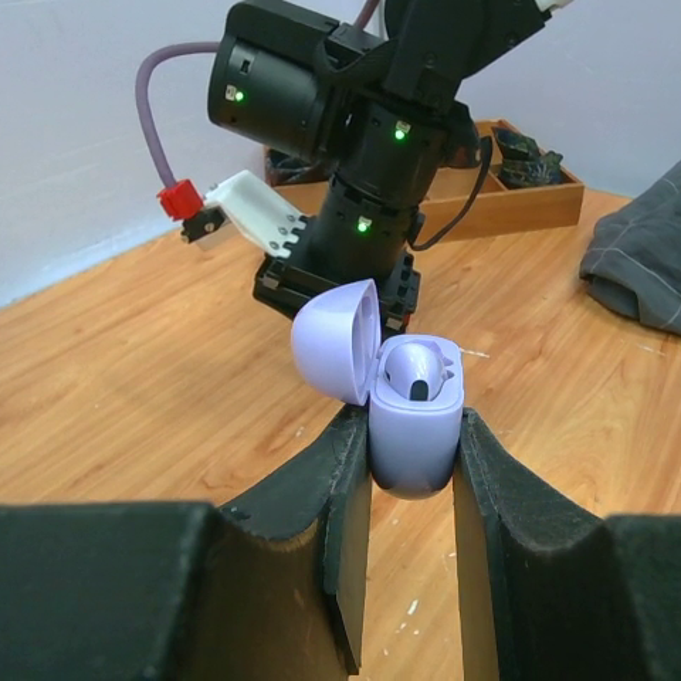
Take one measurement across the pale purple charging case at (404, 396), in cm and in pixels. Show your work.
True span ~ 4.7 cm
Edge pixels: (330, 291), (453, 465)
Span in the image = sqrt((453 - 330)**2 + (465 - 291)**2) = 213 px
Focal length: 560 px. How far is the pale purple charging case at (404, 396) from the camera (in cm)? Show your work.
Distance from the camera = focal length * true span / span in the image = 560 * 4.7 / 213 = 12.4 cm
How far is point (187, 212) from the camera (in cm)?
33.0
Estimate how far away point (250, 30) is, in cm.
26.5
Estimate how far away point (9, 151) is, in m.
0.52
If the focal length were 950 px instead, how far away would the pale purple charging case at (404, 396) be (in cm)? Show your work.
Distance from the camera = focal length * true span / span in the image = 950 * 4.7 / 213 = 21.0 cm
